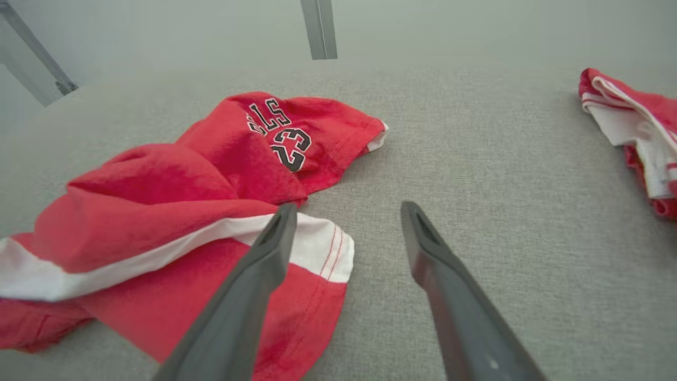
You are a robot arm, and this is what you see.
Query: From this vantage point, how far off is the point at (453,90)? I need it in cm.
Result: 27.6 cm.
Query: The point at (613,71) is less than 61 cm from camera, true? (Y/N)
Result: Y.
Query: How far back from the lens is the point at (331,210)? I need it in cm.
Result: 18.9 cm.
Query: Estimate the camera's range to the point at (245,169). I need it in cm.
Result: 17.5 cm.
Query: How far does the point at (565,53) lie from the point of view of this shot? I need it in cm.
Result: 53.7 cm.
